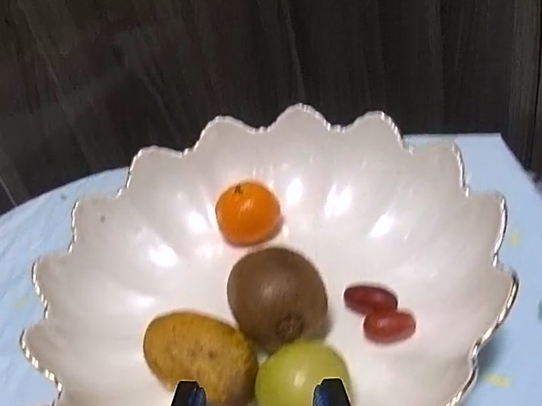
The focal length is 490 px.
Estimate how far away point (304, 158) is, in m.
0.359
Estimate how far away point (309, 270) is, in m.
0.266
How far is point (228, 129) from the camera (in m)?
0.364
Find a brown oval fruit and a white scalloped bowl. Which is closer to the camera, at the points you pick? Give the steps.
Brown oval fruit: pixel (279, 305), depth ≈ 25.6 cm
White scalloped bowl: pixel (371, 208), depth ≈ 33.7 cm
Compare the depths: 25.6 < 33.7
Closer to the camera: brown oval fruit
